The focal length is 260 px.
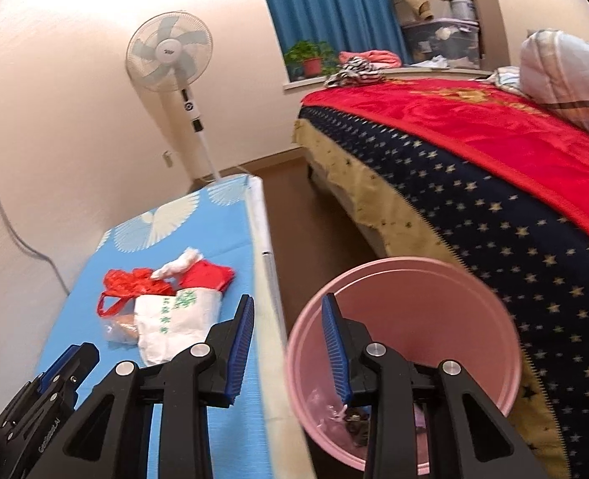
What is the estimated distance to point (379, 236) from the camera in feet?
1.750

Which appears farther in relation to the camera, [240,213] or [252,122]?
[252,122]

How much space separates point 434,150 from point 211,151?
1.445 m

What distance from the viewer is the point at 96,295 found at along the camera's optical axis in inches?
14.85

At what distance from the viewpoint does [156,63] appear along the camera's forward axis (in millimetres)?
868

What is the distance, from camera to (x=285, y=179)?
4.778ft

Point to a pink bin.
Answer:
(404, 342)

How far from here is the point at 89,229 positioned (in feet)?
1.741

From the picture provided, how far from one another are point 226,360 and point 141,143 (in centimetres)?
118.1

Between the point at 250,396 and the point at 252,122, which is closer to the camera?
the point at 250,396

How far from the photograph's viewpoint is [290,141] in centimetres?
156.1

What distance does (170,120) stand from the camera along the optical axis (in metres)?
1.316

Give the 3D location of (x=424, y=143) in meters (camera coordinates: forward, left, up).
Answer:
(0.303, -0.178, 0.131)

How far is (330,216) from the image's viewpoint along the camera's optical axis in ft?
3.565

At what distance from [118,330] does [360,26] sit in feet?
8.262

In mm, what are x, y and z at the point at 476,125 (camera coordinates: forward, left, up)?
(270, -261, 162)

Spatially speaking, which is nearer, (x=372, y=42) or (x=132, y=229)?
(x=132, y=229)

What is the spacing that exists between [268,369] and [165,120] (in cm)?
155.9
